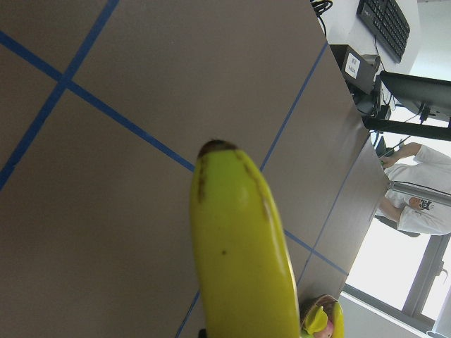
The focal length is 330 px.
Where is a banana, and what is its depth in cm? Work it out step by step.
Pixel: (242, 258)
Endpoints: (193, 249), (283, 234)
Apparent span = √((283 - 193)² + (249 - 234)²) = 91 px
True span ≈ 3.9 cm
Depth = focal length × true span / apparent span = 330 × 3.9 / 91 = 14.1 cm
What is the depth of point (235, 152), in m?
0.16
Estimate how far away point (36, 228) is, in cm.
37.5
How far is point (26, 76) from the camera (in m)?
0.33
